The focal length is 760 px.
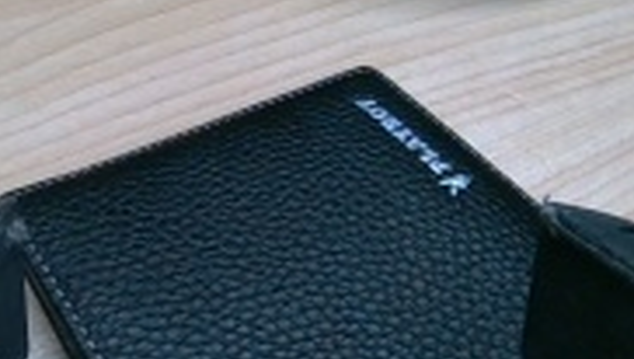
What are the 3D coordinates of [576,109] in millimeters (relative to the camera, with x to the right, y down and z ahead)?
(66, -18, 208)

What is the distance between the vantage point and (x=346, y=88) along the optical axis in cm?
17.7

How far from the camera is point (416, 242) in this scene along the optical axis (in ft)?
0.493

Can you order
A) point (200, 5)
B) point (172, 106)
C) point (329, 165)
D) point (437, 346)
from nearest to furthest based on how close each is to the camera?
point (437, 346) < point (329, 165) < point (172, 106) < point (200, 5)

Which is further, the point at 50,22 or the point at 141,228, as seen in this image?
the point at 50,22

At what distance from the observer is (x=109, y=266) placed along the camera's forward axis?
13.3cm

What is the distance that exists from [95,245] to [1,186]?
35mm

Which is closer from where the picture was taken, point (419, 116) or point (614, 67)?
point (419, 116)

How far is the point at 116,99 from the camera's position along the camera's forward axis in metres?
0.179

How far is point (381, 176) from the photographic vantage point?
0.160m

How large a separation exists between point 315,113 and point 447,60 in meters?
0.058

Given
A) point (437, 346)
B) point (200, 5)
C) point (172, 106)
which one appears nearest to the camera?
point (437, 346)

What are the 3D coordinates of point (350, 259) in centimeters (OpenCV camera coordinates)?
(0.6, 1.5, 14.5)

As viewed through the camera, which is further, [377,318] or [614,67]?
[614,67]

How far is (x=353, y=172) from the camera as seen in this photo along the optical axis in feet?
0.524

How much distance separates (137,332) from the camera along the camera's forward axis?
4.92 inches

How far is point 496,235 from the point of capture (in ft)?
0.509

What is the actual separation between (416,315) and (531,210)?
0.039m

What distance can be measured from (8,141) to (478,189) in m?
0.103

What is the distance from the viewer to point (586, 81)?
0.216 meters

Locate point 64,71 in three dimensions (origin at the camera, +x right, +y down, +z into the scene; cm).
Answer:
(-6.3, -2.7, 18.1)

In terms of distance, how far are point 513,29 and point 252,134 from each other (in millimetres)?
100

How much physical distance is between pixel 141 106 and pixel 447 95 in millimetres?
79
